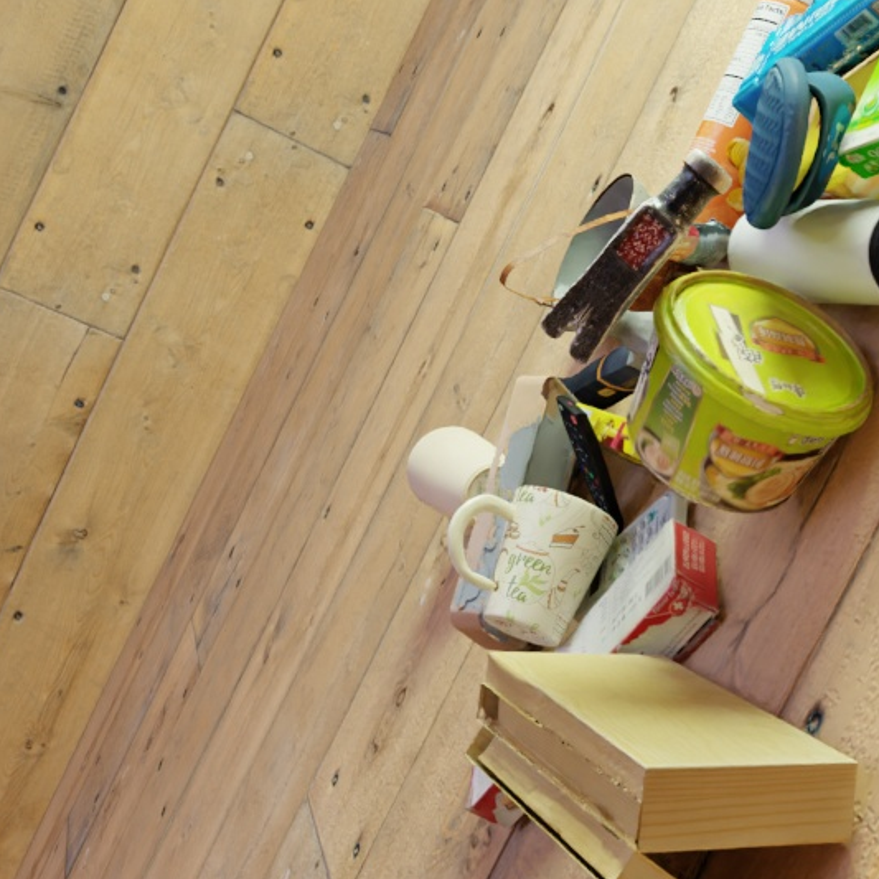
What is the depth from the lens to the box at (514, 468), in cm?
120.8
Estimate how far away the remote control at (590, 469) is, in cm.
114.6
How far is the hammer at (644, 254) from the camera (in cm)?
100.0
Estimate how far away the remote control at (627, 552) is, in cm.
111.1
